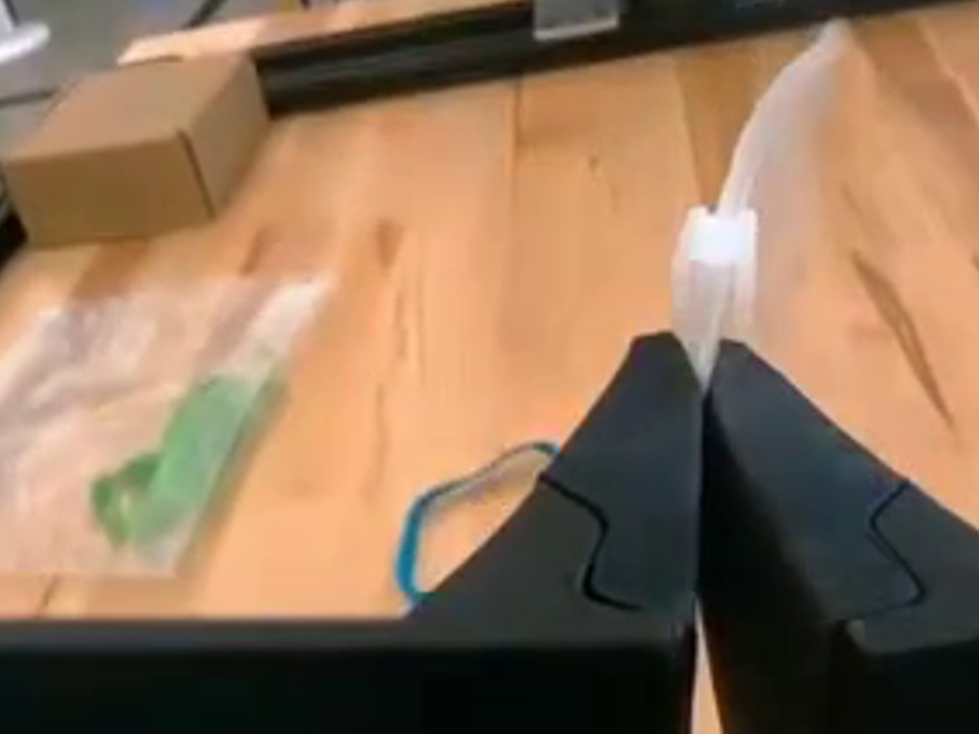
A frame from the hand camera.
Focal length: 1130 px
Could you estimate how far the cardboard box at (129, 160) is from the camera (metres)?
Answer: 0.561 metres from the camera.
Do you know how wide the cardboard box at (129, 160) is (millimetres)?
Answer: Somewhere near 138 millimetres.
